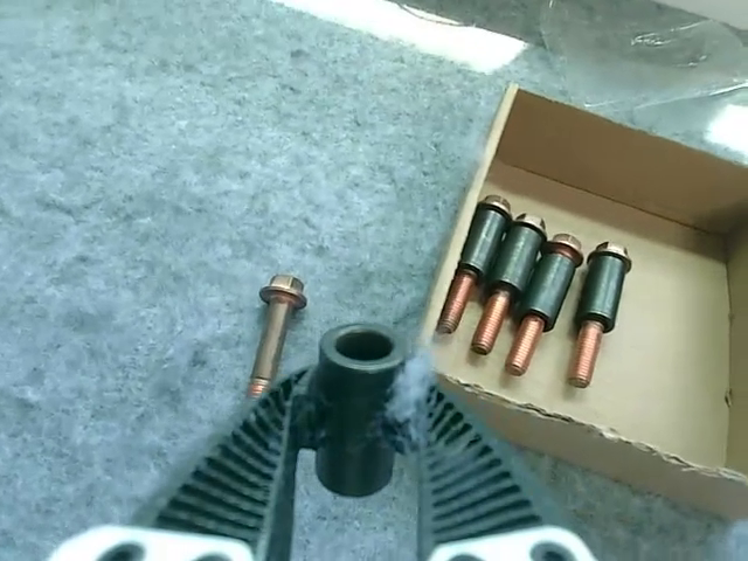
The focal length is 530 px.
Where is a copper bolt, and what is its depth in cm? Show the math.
Pixel: (533, 324)
Opposite edges: (512, 374), (536, 316)
Span in the image = √((536 − 512)² + (374 − 316)²) = 63 px
Physical span ≈ 2.9 cm
Depth = focal length × physical span ÷ span in the image = 530 × 2.9 ÷ 63 = 24.4 cm
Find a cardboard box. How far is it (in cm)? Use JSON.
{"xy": [658, 423], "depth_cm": 23.3}
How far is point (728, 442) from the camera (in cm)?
23.2
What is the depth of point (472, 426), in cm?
10.3
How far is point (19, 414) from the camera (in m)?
0.199
